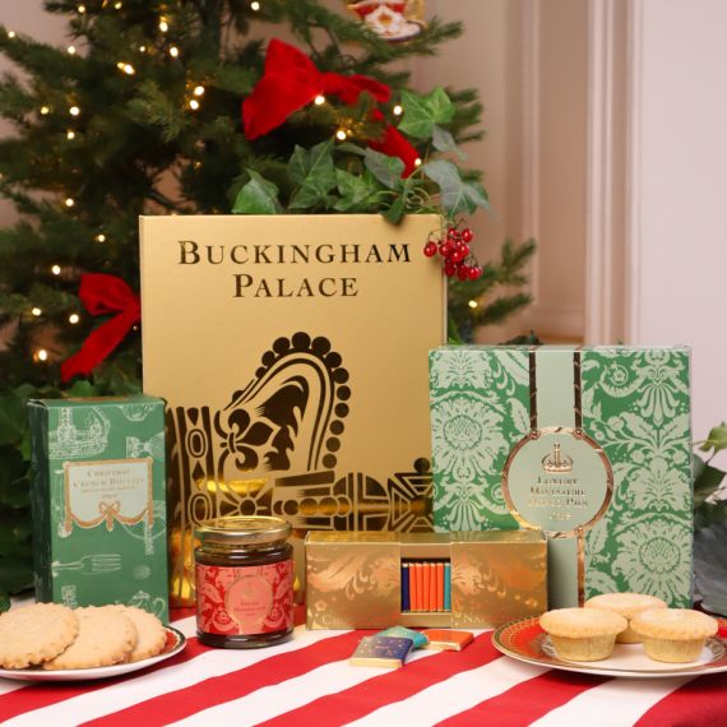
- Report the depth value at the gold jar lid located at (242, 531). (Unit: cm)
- 113.3 centimeters
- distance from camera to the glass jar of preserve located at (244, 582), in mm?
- 1131 millimeters
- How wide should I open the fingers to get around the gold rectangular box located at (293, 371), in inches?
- 10.8 inches
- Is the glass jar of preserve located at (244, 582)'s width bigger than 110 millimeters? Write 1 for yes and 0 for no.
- 0
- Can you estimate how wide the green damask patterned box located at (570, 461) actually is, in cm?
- 15.9 centimeters
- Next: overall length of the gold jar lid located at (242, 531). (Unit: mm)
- 65 millimeters
